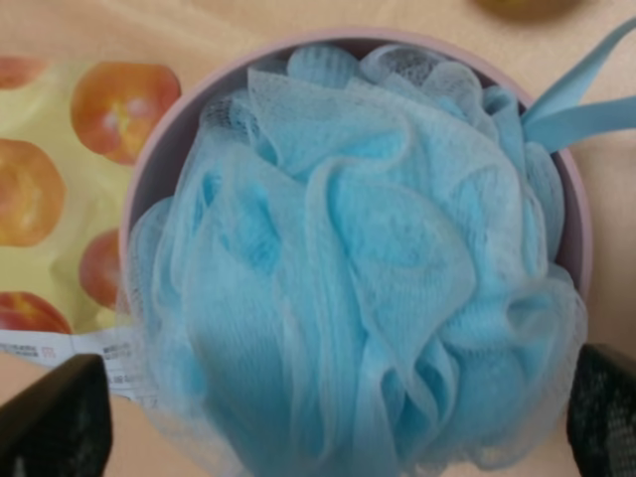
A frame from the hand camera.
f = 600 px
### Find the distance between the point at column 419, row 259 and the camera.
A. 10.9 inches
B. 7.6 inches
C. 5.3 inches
C.

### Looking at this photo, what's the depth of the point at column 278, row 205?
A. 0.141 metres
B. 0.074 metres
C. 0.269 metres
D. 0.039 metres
A.

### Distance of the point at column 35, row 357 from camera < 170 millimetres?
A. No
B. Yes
A.

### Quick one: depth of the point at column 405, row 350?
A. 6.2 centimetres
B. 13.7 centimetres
B.

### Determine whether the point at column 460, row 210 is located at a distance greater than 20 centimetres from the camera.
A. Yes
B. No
B.

